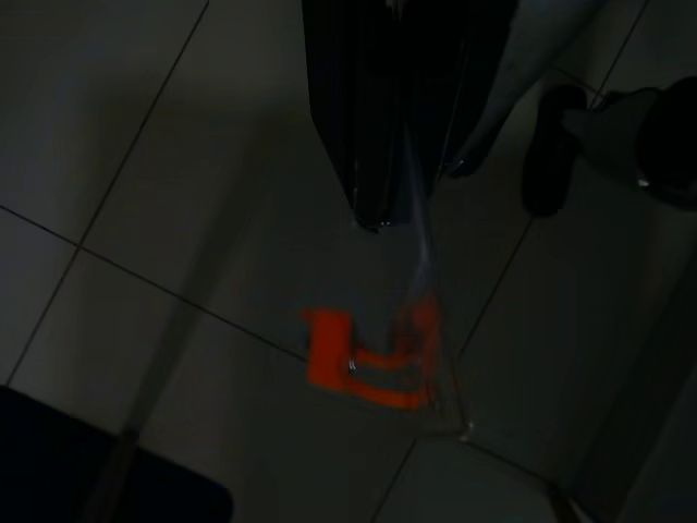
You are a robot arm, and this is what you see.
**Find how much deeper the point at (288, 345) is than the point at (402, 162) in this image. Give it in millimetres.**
630

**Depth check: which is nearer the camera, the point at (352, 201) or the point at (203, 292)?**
point at (352, 201)

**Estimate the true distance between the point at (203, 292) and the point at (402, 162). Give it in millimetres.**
662

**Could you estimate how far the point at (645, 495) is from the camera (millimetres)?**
619

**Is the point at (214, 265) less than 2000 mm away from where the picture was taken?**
yep

